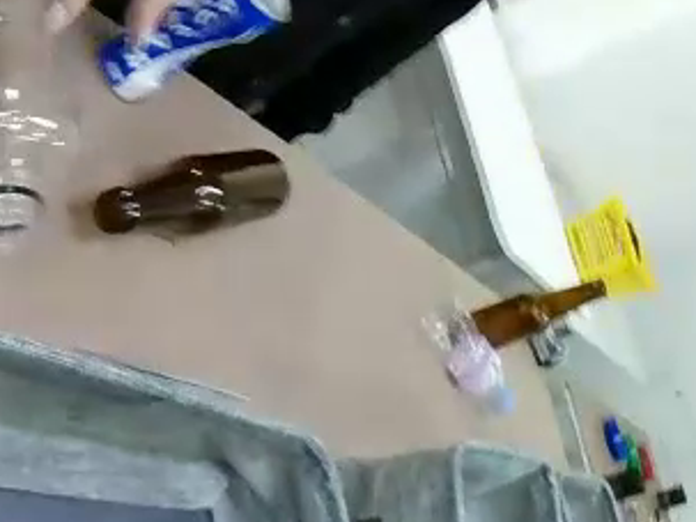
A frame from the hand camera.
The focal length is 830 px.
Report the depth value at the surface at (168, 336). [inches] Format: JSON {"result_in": 20.4}
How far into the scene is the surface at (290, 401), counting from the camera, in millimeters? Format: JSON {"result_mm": 613}
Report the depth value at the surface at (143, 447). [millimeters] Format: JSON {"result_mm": 436}
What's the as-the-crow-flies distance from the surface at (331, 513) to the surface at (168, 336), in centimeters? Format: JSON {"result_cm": 15.2}
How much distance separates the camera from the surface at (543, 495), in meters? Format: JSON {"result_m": 0.758}
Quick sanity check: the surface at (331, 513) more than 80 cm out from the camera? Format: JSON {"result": false}
